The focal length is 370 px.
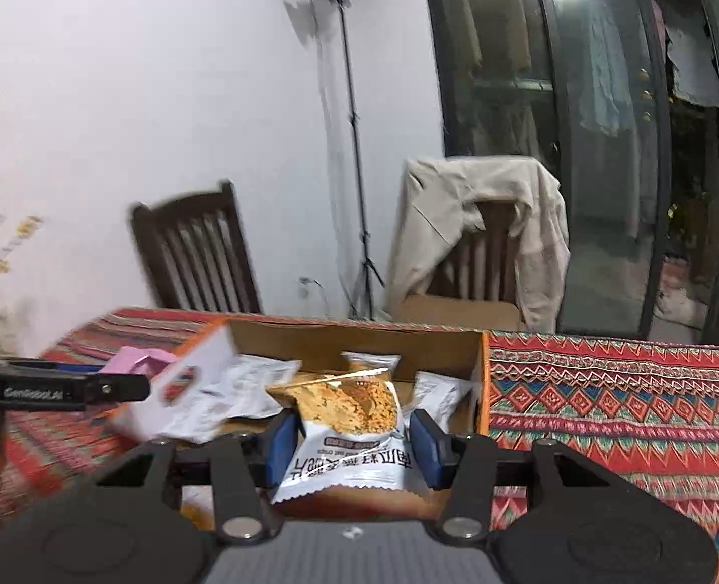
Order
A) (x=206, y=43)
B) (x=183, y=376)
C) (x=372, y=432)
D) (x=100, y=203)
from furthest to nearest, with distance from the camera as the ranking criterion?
(x=206, y=43) > (x=100, y=203) > (x=183, y=376) > (x=372, y=432)

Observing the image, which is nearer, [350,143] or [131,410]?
[131,410]

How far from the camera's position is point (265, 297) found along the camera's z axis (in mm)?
1340

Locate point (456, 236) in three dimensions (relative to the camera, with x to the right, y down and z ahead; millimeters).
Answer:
(285, -167, 1077)

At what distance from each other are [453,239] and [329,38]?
1.133m

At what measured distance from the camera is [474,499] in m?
0.060

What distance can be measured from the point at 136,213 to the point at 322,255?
0.985 meters

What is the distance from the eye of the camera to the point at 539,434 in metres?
0.305

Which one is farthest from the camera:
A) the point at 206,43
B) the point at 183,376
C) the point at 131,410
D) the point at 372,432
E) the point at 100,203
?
the point at 206,43

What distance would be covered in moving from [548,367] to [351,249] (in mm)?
1430

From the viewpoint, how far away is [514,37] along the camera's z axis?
144.4 cm

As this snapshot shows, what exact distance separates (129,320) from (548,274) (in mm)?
1089

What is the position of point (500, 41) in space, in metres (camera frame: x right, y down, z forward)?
(0.699, -1.277, 1.472)

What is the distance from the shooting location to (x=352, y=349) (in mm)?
415

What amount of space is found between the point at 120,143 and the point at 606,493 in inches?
39.43

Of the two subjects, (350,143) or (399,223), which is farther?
(350,143)

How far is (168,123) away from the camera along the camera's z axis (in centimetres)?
85.8

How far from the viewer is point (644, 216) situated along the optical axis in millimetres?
1665

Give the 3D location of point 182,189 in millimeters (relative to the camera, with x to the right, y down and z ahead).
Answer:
(-486, -295, 933)

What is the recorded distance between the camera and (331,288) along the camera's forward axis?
1.775m

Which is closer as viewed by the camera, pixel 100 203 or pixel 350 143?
pixel 100 203

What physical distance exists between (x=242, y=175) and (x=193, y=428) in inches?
39.83

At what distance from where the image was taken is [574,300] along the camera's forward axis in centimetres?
183.2
